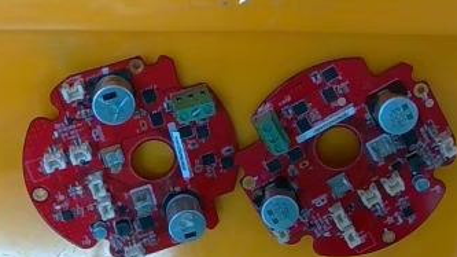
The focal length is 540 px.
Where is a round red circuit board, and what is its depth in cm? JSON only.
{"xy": [393, 180], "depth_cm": 23.6}
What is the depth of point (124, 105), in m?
0.206
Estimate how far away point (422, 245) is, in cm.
27.1
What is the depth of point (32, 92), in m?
0.228
